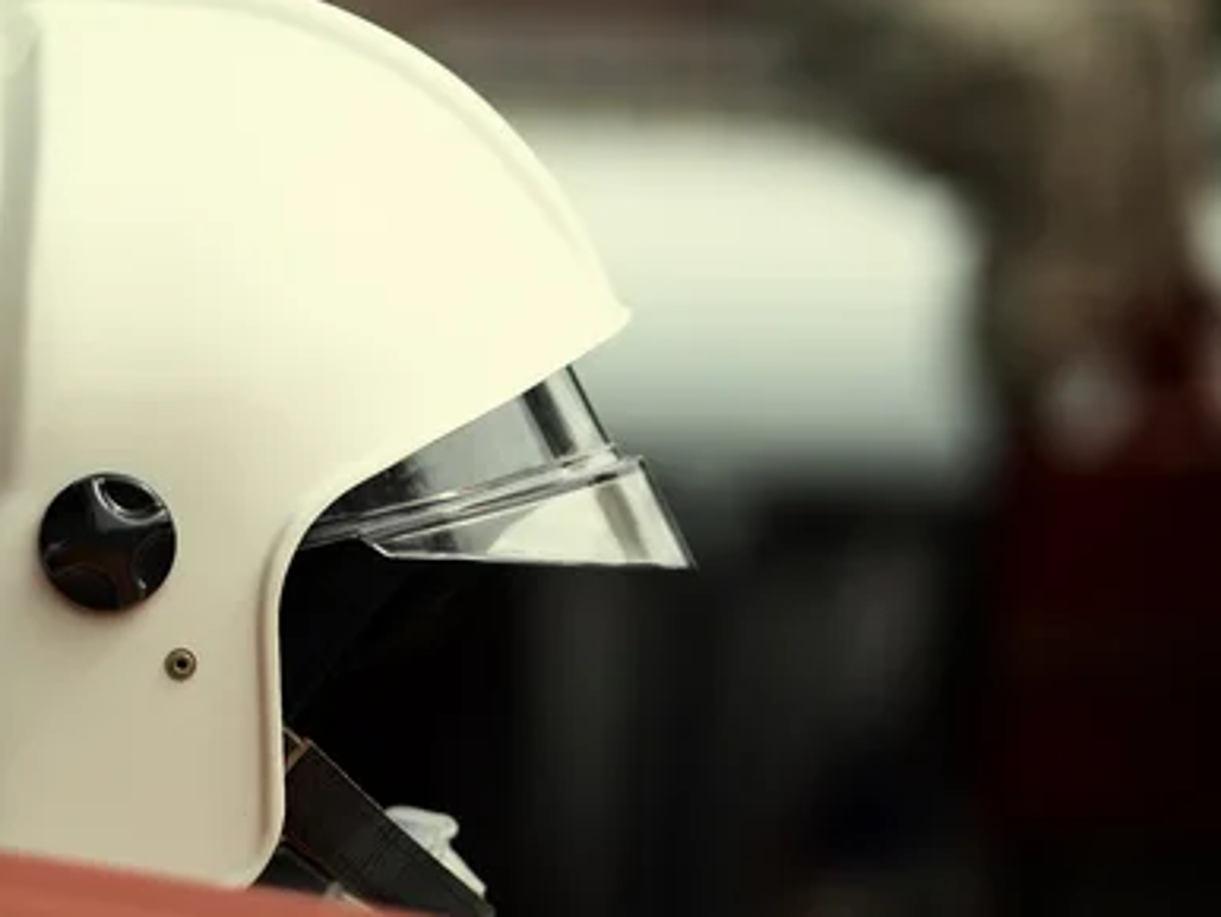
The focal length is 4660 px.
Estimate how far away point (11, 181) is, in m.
1.19
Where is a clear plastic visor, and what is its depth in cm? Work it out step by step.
Position in the image: (517, 494)
Opposite edges: (327, 510), (653, 488)
Size in the image = √((653 − 327)² + (510 − 488)²) = 327 px
Physical size ≈ 8.5 cm
Depth = focal length × physical size ÷ size in the image = 4660 × 8.5 ÷ 327 = 121.1 cm
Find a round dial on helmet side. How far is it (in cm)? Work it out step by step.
Position in the image: (109, 542)
Opposite edges: (39, 554), (175, 529)
Size in the image = √((175 − 39)² + (554 − 529)²) = 138 px
Physical size ≈ 3.4 cm
Depth = focal length × physical size ÷ size in the image = 4660 × 3.4 ÷ 138 = 114.8 cm
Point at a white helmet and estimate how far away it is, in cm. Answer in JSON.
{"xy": [26, 381], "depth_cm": 115.8}
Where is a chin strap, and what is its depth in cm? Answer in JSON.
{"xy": [368, 845], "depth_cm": 121.7}
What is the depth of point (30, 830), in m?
1.18
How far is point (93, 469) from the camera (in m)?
1.16
